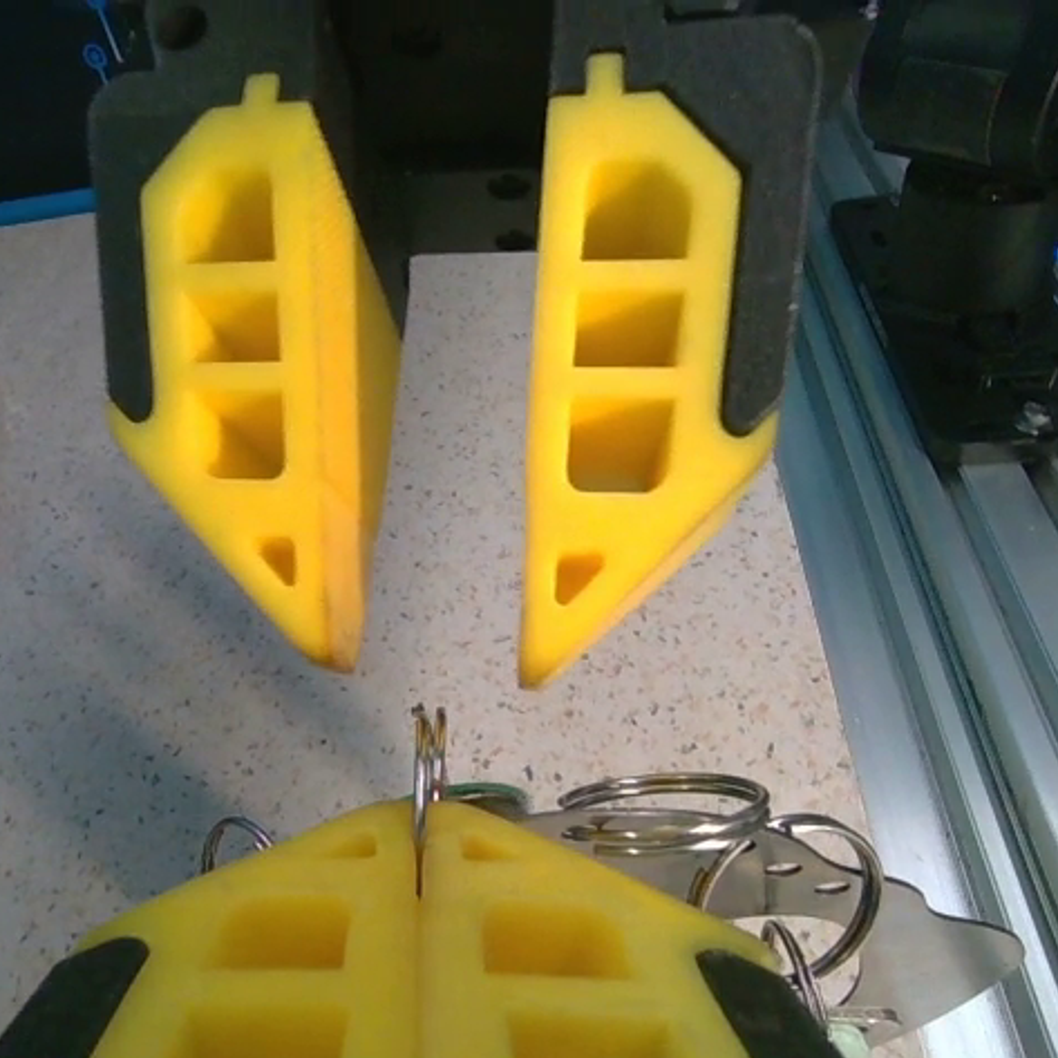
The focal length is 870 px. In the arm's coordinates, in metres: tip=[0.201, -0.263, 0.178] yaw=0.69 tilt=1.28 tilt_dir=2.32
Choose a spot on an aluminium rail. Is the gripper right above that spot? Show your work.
Aluminium rail: at (971, 582)
Spot straight below the gripper: below the image
Offset right in the image ≈ 0.155 m
Offset up in the image ≈ 0.158 m
Image right, in the arm's axes = (cos(yaw), sin(yaw)) = (cos(0.69), sin(0.69)) = (0.771, 0.637)
Image up, in the arm's axes = (-sin(yaw), cos(yaw)) = (-0.637, 0.771)
Move = offset right × image right + offset up × image up = 0.155 × (0.771, 0.637) + 0.158 × (-0.637, 0.771) = (0.019, 0.221) m
New position = tip + move = (0.201, -0.263) + (0.019, 0.221) = (0.220, -0.042) m
Distance to move = √(0.019² + 0.221²) = 0.222 m
Lined up (within 0.02 m)? 0.222 ≥ 0.02, so no
